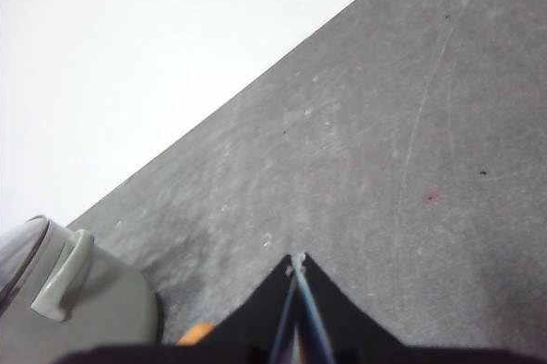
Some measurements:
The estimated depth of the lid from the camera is 41.4 centimeters.
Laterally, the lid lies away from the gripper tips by 27.6 centimeters left.
